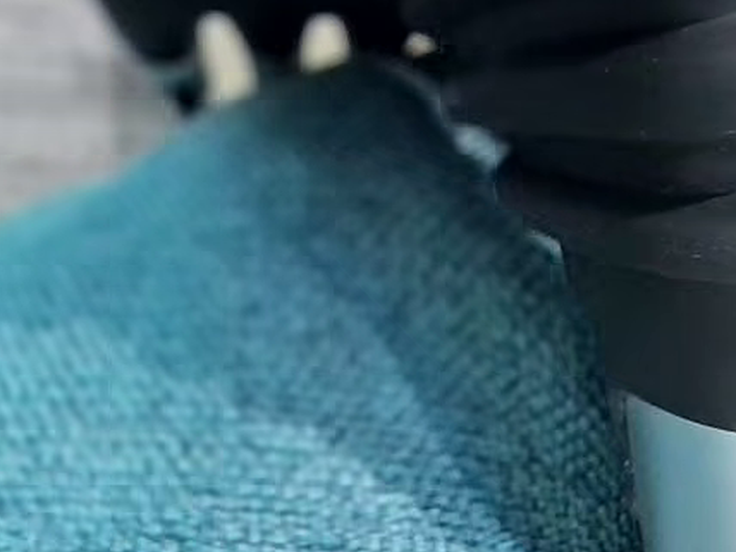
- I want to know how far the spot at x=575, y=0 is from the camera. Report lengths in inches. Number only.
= 2.4
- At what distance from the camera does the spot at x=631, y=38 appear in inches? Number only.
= 2.4
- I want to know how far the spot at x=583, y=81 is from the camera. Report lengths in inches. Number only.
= 2.5
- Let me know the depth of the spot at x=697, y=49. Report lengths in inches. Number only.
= 2.2
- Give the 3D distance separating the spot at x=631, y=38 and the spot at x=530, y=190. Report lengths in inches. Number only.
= 0.9
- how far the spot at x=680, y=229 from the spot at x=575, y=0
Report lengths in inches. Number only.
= 1.1
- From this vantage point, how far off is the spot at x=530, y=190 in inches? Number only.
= 3.1
